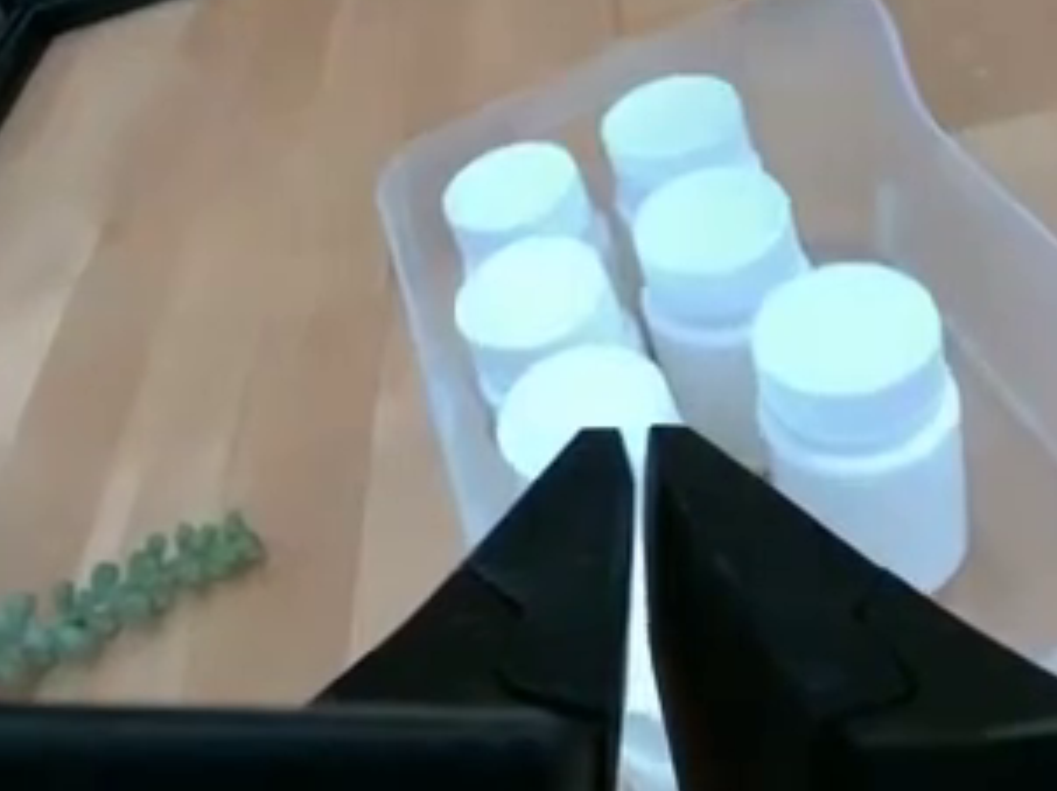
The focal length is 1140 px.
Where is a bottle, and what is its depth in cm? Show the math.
Pixel: (859, 414)
Endpoints: (765, 438), (960, 420)
Size in pixels = √((960 - 765)² + (438 - 420)²) = 196 px
Real size ≈ 3.8 cm
Distance from the camera = focal length · real size / size in pixels = 1140 · 3.8 / 196 = 22.1 cm
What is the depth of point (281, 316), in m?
0.406
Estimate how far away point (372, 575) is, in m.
0.307
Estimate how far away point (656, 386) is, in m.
0.224
